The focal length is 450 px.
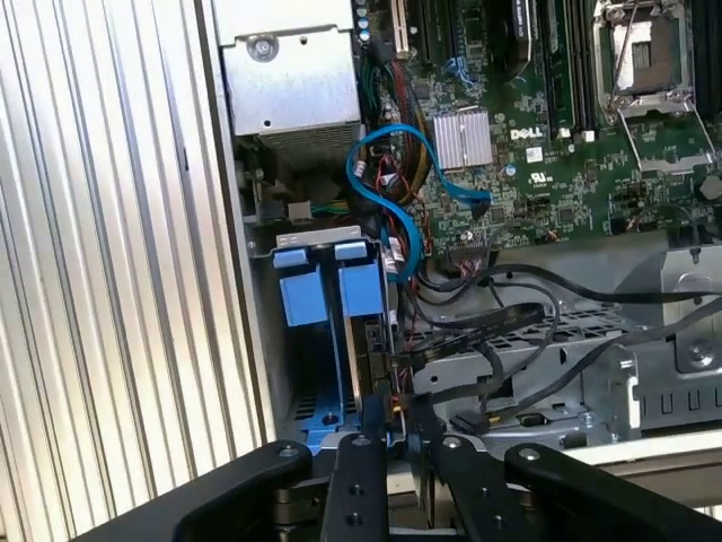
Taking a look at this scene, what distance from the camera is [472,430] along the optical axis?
0.288 meters

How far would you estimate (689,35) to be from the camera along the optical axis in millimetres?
365

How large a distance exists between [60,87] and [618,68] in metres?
0.465

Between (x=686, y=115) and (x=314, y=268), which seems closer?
(x=314, y=268)

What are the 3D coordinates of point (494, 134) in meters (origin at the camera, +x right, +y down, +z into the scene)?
(0.112, -0.118, 0.370)

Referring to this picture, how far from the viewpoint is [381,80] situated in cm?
33.7

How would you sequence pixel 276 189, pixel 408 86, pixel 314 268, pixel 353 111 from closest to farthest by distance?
1. pixel 353 111
2. pixel 314 268
3. pixel 276 189
4. pixel 408 86

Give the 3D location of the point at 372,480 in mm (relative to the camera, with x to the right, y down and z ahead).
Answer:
(3, 40, 88)

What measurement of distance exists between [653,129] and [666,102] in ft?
0.072

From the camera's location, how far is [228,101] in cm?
21.9

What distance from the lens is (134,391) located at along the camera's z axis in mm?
395

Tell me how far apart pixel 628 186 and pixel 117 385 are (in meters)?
0.475

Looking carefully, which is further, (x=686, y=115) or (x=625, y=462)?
(x=686, y=115)

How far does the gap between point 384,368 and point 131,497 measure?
0.306 metres

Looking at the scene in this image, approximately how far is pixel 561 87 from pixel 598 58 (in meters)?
0.050

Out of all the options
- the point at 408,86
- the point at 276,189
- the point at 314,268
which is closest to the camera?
the point at 314,268

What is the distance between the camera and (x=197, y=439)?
399mm

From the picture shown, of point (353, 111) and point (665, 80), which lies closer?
point (353, 111)

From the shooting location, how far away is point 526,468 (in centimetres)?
9.4

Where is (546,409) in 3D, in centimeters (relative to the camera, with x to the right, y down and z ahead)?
(12.9, 9.1, 30.7)

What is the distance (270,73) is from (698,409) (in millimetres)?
354

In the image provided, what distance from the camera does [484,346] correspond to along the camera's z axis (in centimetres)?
30.8

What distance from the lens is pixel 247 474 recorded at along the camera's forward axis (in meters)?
0.094
